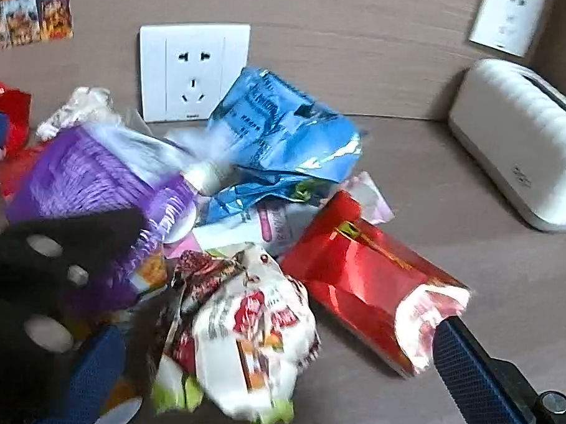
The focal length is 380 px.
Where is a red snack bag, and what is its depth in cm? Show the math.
Position in the image: (388, 293)
Edges: (346, 324), (407, 247)
Span in pixels = sqrt((407 - 346)^2 + (324 - 247)^2) = 98 px
Actual span: about 4.8 cm
Depth = focal length * actual span / span in pixels = 380 * 4.8 / 98 = 18.6 cm
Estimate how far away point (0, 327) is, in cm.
5.3
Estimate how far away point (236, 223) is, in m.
0.22
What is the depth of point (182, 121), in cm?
31.2
